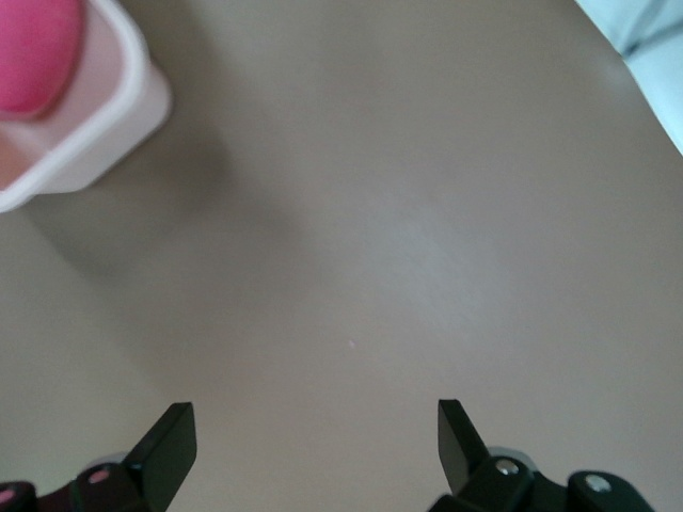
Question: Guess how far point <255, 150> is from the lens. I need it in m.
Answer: 0.503 metres

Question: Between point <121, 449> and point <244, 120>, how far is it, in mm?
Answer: 461 millimetres

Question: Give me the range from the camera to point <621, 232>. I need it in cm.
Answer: 51.8 centimetres

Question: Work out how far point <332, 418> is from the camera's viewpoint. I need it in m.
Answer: 0.543 metres

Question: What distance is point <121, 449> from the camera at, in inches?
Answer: 21.5 inches

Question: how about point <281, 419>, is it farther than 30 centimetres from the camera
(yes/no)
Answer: Yes

